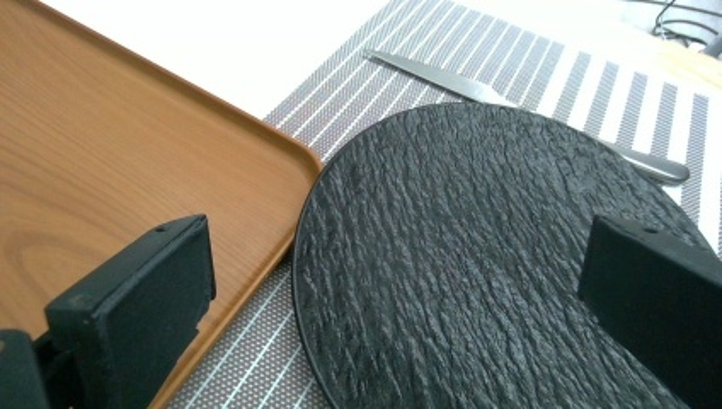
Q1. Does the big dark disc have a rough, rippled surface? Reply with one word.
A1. Yes

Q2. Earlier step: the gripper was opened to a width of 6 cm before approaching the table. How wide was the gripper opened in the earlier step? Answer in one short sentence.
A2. The gripper was opened to 6 cm.

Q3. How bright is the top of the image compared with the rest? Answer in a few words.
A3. Very bright, nearly washed out

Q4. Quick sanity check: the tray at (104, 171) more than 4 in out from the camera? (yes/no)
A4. yes

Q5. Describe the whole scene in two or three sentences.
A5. A round black plate with a rough, slate-like texture sits on a grey-and-white striped placemat, with a metal knife lying partly behind it. A brown wood-grain tray with a raised rim is on the left, and some dark cables are visible in the top right corner. Two black gripper fingers reach in from the left and right edges.

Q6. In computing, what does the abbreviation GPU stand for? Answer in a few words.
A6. Graphics processing unit

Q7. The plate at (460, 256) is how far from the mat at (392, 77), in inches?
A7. 5.8

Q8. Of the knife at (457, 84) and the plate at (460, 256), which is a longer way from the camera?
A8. knife

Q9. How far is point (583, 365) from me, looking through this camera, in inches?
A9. 6.4

